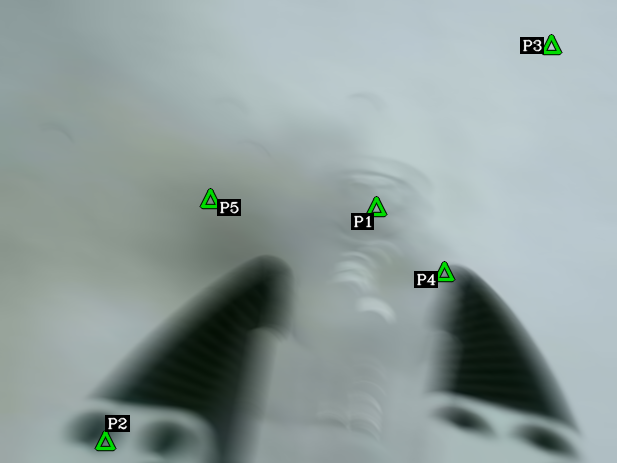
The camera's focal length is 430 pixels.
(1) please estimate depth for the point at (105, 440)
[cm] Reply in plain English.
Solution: The z-distance from the camera to the point at (105, 440) is 7.2 centimeters.
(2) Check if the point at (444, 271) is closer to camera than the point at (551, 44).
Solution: no
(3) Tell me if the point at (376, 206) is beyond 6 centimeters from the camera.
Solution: yes
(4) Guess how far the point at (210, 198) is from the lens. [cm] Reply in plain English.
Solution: The image puts the point at (210, 198) at a depth of 12.7 centimeters.
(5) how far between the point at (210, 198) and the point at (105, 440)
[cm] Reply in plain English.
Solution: In the real scene, the point at (210, 198) and the point at (105, 440) are separated by 7.1 centimeters, point to point.
